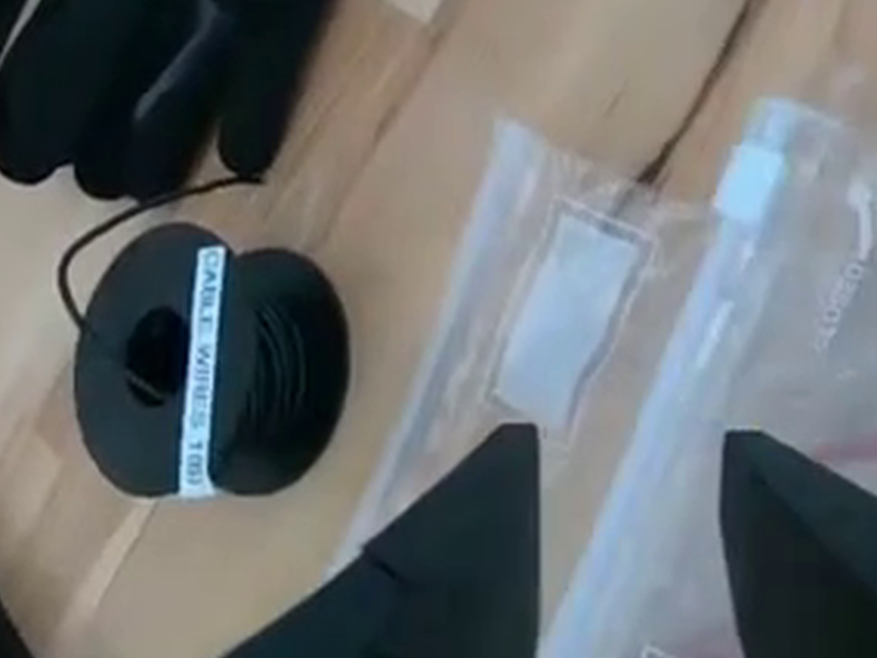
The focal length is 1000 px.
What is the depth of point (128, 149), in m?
0.298
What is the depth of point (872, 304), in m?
0.191
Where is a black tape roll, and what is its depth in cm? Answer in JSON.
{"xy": [285, 335], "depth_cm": 25.1}
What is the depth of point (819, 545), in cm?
7.8
